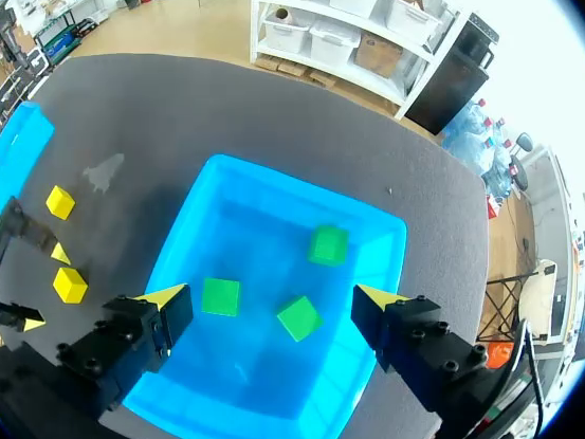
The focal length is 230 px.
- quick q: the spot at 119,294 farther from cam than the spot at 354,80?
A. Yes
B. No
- B
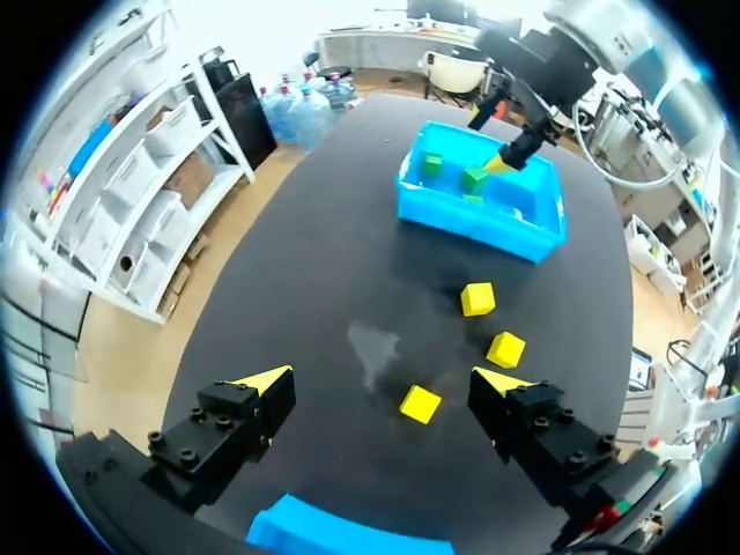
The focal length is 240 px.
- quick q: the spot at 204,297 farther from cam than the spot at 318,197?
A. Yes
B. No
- A
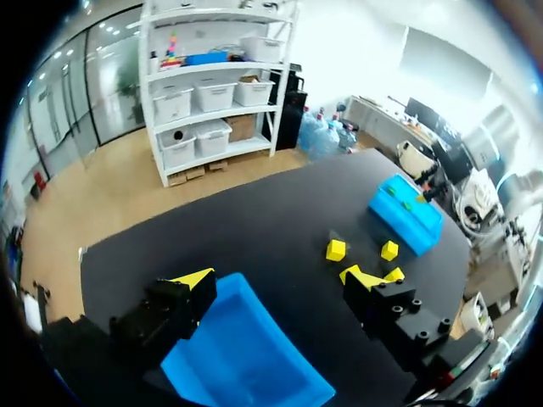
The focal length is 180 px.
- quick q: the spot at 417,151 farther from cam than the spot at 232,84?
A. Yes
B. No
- A
